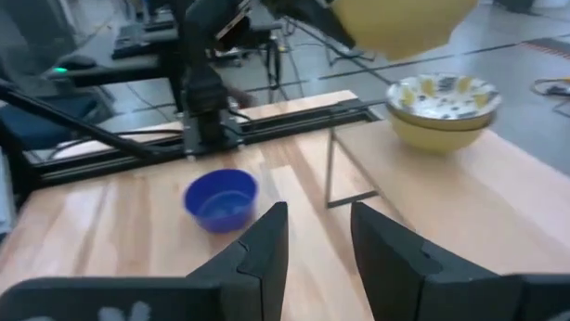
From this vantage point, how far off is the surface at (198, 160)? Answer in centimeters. Approximately 64.4 centimeters
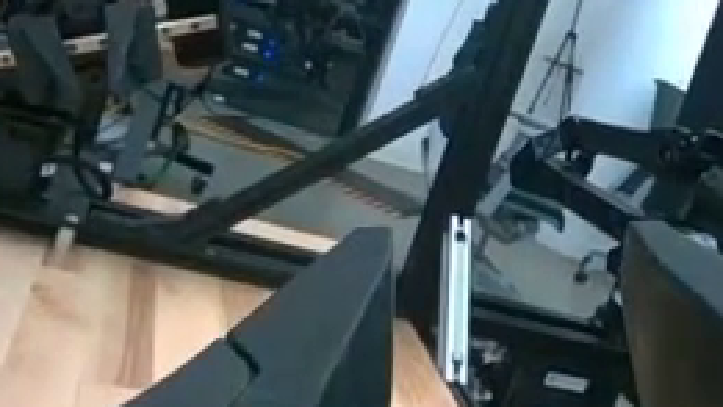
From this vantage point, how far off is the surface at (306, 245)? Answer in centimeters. Approximately 94.7 centimeters
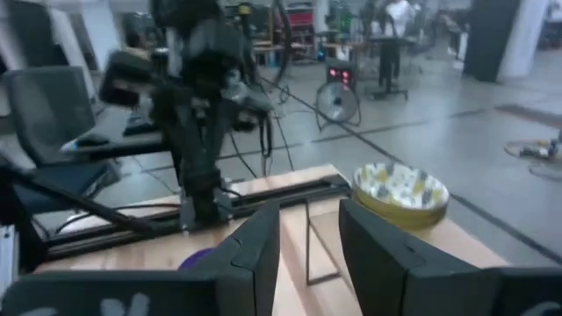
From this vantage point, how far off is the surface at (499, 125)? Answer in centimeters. Approximately 349.9 centimeters
